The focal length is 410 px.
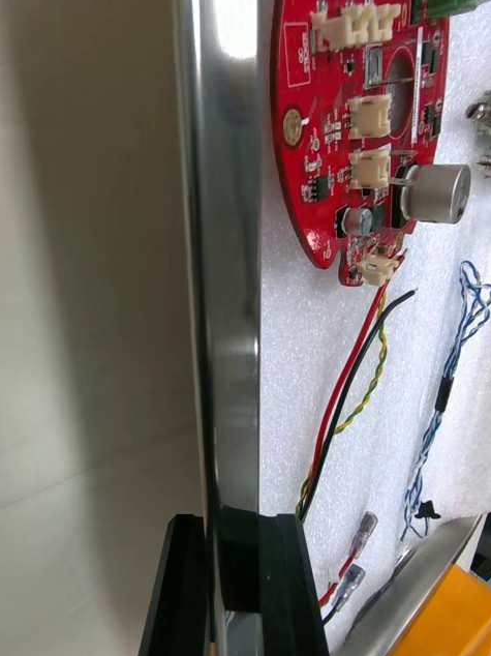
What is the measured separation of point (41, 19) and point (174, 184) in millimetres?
44

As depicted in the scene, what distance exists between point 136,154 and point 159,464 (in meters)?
0.100

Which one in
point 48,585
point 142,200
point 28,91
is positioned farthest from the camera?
point 48,585

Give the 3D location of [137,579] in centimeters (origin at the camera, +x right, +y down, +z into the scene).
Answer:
(-4.2, 9.7, 15.5)

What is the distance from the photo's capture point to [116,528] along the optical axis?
14.0 centimetres

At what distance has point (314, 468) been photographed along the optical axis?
215 millimetres

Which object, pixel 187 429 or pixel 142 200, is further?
pixel 187 429

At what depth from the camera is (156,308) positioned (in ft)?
0.398

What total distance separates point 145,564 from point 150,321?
99 mm

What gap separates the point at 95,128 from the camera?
9.5cm

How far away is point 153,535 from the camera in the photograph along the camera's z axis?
0.498 ft

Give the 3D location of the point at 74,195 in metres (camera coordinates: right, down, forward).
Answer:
(-0.041, -0.032, 0.098)

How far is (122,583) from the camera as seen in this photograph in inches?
5.93

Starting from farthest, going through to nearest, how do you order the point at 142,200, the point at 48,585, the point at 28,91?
1. the point at 48,585
2. the point at 142,200
3. the point at 28,91

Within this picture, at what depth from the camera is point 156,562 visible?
0.157 meters

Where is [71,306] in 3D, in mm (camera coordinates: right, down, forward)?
(-46, -6, 106)

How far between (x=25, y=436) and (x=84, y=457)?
2.0 cm

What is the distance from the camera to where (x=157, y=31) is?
97mm

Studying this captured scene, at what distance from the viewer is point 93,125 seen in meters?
0.095

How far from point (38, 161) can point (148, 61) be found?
0.036m

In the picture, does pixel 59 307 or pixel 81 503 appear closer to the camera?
pixel 59 307

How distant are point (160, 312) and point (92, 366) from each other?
2.5 centimetres

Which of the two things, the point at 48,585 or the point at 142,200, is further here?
the point at 48,585
